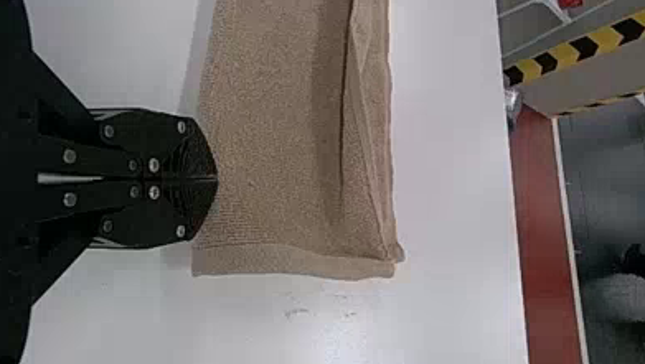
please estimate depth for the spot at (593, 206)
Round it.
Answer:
It's 293 centimeters away.
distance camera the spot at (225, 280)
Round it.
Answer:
It's 23 centimeters away.
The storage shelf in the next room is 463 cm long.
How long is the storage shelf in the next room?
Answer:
463 cm
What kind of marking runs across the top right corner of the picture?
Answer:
Black and yellow striped tape
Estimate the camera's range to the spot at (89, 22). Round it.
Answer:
20 centimeters from the camera.
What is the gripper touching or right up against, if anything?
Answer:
The edge of a tan cloth
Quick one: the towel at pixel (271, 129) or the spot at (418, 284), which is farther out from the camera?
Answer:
The spot at (418, 284) is the more distant one.
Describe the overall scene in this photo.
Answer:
A black gripper reaches in from the left toward a folded tan knitted cloth lying on a white surface. To the right, beyond the edge of the surface, there is black and yellow striped tape, a red strip and a dark grey floor.
